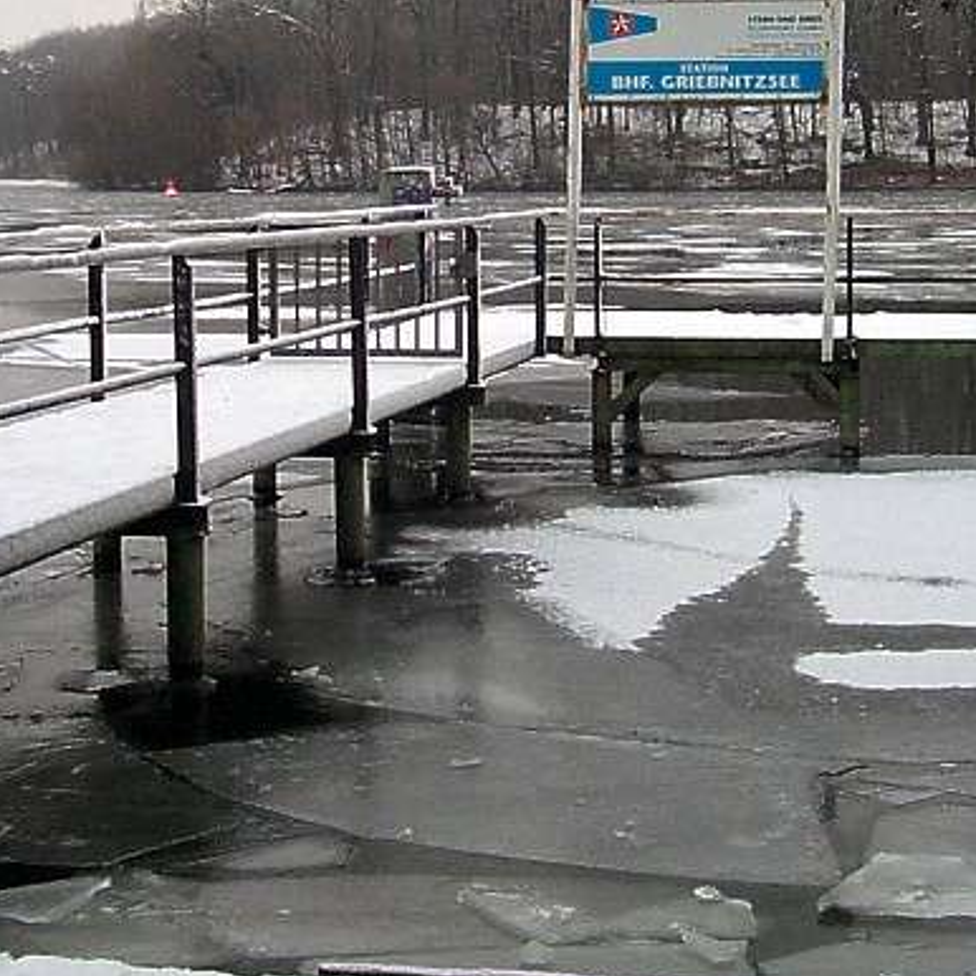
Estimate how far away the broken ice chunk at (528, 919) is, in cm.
495.3
